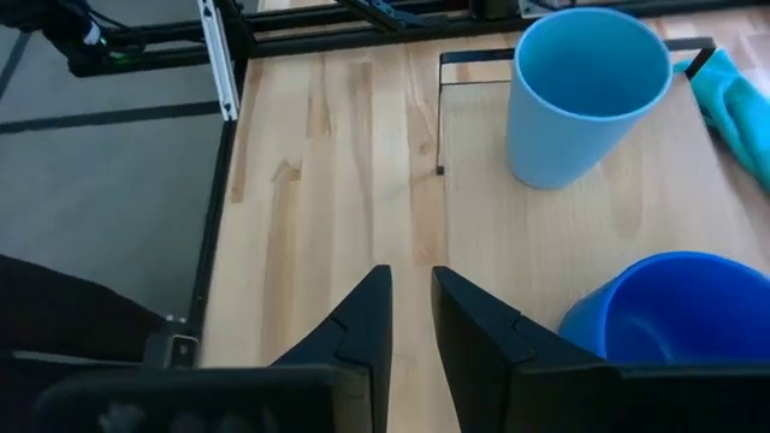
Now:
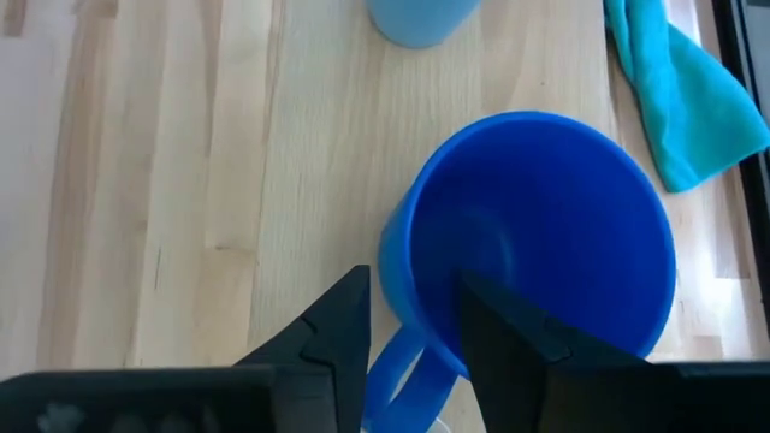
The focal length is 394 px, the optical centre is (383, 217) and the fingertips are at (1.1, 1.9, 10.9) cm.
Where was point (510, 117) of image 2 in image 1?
[657, 258]
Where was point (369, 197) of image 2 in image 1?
[535, 310]
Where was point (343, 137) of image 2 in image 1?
[505, 265]
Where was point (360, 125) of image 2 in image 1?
[517, 255]
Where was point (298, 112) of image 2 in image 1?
[469, 249]
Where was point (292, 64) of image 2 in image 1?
[459, 213]
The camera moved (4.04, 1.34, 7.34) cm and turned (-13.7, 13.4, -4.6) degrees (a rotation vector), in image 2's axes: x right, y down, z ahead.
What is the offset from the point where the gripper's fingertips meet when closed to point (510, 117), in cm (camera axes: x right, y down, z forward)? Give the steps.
In image 1: (657, 258)
Lens distortion: small
Corrected for the turn = (657, 258) rotated by (13.7, -13.4, 4.6) degrees = (537, 180)
Disparity in y = 180 - 117 = 63 px
Pixels from centre = 180 - 217 = -37 px
Depth = (focal length · move down - pixels from centre · move ahead) / disparity = (394 · 1.34 - (-37) · 7.34) / 63 = (527.96 - (-271.58)) / 63 = 799.54 / 63 = 12.7 cm
Right of the camera = (x - centre x) · depth / focal length = (510 - 383) · 12.7 / 394 = 4.1 cm
Down from the camera = (y - centre y) · depth / focal length = (117 - 217) · 12.7 / 394 = -3.2 cm
From the fingertips = (right, down, depth) - fingertips = (4.1, -3.2, 12.7) - (1.1, 1.9, 10.9) = (3.0, -5.1, 1.8) cm
Between the fingers? no
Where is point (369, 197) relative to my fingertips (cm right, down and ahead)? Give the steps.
In image 1: (535, 310)
Lens distortion: small
Corrected for the turn = (535, 310) rotated by (13.7, -13.4, 4.6) degrees = (430, 219)
Disparity in x = 430 - 369 = 61 px
Pixels from centre = 430 - 383 = 47 px
Depth = (focal length · move right - pixels from centre · move ahead) / disparity = (394 · 4.04 - 47 · 7.34) / 61 = (1591.76 - 344.98) / 61 = 1246.78 / 61 = 20.4 cm
Right of the camera = (x - centre x) · depth / focal length = (369 - 383) · 20.4 / 394 = -0.7 cm
Down from the camera = (y - centre y) · depth / focal length = (197 - 217) · 20.4 / 394 = -1.0 cm
From the fingertips = (right, down, depth) - fingertips = (-0.7, -1.0, 20.4) - (1.1, 1.9, 10.9) = (-1.8, -2.9, 9.5) cm
Between the fingers? no
